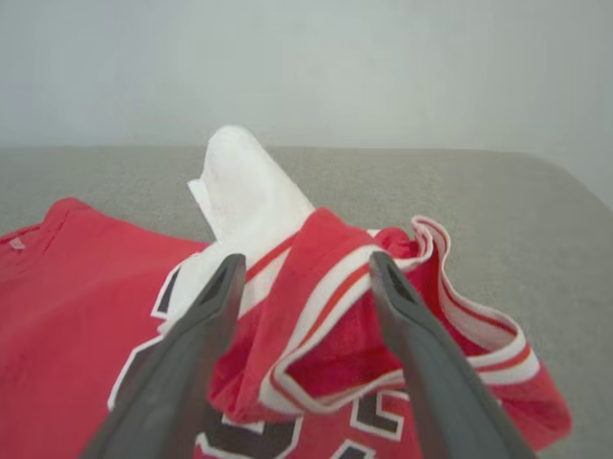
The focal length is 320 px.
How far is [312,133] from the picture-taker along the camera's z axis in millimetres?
548

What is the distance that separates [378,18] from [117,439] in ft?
1.742

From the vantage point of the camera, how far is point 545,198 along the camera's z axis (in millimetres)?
311

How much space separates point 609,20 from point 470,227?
0.469 metres

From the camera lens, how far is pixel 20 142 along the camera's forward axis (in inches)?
21.60

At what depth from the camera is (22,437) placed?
125mm

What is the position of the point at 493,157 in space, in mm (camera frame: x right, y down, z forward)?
(233, -90, 380)

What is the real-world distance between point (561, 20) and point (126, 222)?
626mm

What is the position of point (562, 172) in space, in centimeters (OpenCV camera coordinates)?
(30.8, -7.0, 35.9)

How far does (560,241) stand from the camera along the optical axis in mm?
257

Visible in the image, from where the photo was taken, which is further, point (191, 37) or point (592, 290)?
point (191, 37)

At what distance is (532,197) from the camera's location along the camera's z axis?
12.25 inches

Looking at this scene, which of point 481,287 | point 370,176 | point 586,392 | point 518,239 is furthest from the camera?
point 370,176

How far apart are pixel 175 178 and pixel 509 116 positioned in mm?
546

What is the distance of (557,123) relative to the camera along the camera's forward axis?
0.533 m

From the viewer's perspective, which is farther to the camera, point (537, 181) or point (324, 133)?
point (324, 133)

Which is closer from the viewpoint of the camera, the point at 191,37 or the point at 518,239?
the point at 518,239

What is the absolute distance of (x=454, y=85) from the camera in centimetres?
49.8

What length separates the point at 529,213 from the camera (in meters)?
0.286

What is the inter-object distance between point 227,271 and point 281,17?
1.510 ft

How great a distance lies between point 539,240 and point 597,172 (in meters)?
0.530

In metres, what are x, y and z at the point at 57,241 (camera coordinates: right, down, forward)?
(-0.179, 0.009, 0.225)

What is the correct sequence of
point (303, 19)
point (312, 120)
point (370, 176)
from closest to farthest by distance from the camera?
point (370, 176), point (303, 19), point (312, 120)
